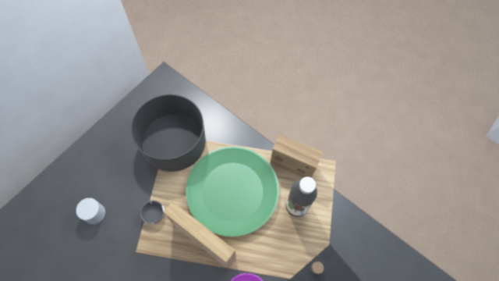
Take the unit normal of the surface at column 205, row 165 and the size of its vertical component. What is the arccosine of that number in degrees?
Approximately 29 deg
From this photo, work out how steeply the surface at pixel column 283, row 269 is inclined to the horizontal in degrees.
Approximately 0 deg
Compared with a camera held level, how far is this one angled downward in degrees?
Approximately 66 deg
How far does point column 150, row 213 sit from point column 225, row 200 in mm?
Approximately 172 mm
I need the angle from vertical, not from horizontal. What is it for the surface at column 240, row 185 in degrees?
Approximately 90 deg
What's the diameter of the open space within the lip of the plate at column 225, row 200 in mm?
Approximately 206 mm
